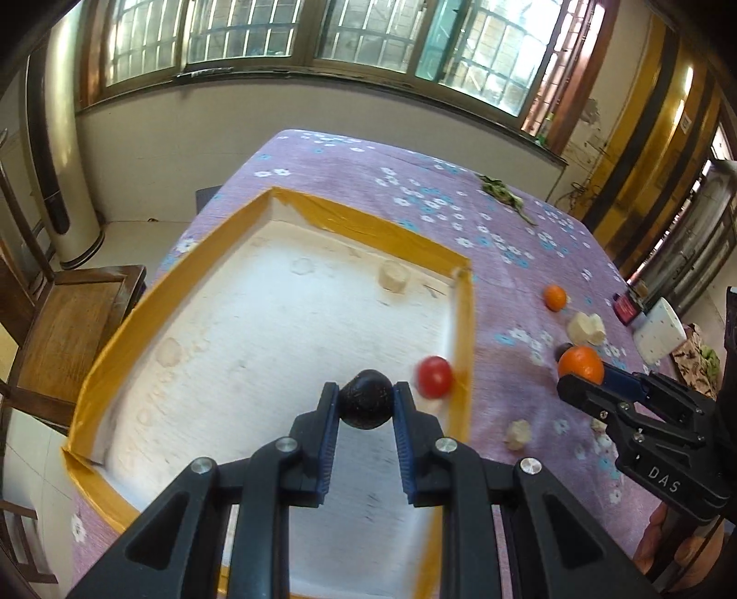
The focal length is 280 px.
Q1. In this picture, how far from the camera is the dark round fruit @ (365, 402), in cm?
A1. 11.3 cm

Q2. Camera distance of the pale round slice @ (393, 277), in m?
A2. 0.266 m

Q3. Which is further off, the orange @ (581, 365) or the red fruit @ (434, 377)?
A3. the red fruit

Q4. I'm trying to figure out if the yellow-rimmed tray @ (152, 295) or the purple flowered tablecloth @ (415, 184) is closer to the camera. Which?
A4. the yellow-rimmed tray

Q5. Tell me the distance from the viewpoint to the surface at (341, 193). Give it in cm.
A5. 38.2 cm

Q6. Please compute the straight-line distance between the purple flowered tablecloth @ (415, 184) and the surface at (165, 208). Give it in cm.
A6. 153.4 cm

